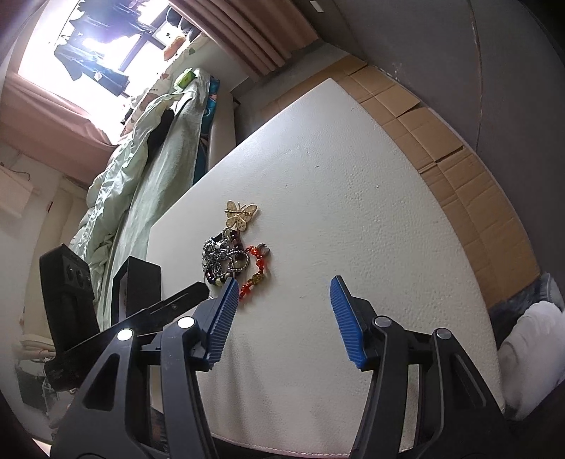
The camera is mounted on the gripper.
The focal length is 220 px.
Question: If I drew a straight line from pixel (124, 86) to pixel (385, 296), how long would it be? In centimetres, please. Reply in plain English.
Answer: roughly 262.7 cm

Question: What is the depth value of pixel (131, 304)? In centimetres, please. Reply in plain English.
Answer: The camera is 23.8 cm from pixel (131, 304).

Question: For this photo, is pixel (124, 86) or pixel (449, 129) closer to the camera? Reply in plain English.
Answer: Pixel (449, 129), by the look of it.

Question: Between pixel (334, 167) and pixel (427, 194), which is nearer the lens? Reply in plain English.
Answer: I'd say pixel (427, 194).

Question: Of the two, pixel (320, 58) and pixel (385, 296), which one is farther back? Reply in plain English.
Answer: The more distant is pixel (320, 58).

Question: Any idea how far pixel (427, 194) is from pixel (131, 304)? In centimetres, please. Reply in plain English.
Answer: Best guess: 35.8 cm.

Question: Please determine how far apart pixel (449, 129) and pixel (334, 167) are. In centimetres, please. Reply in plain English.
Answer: Close to 66.6 cm.

